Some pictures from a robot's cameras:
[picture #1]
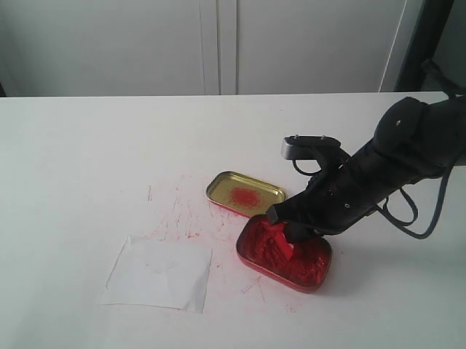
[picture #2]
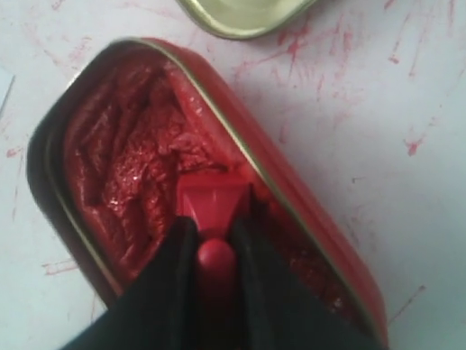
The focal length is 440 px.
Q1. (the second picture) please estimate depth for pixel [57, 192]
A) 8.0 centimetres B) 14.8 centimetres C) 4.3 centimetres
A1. B)

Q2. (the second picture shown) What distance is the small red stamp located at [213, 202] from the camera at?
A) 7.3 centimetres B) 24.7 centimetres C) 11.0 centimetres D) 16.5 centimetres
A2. C)

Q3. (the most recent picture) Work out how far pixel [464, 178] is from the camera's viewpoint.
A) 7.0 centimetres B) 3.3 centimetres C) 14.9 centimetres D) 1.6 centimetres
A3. C)

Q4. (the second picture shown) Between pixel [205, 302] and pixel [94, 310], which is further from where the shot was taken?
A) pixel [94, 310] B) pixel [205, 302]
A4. A)

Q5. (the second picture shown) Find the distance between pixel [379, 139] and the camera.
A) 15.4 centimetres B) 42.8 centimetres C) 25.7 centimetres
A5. A)

